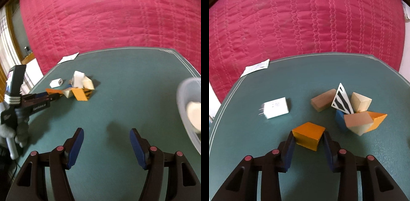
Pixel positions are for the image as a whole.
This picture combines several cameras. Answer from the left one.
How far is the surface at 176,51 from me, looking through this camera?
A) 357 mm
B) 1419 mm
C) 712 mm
A)
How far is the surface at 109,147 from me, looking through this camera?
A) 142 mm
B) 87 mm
A)
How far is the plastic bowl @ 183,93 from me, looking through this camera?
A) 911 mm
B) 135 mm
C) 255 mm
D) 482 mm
B)
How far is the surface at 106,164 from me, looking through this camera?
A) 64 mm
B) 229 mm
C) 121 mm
C)
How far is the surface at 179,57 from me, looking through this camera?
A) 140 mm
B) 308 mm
B)
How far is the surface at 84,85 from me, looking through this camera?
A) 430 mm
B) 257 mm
B)
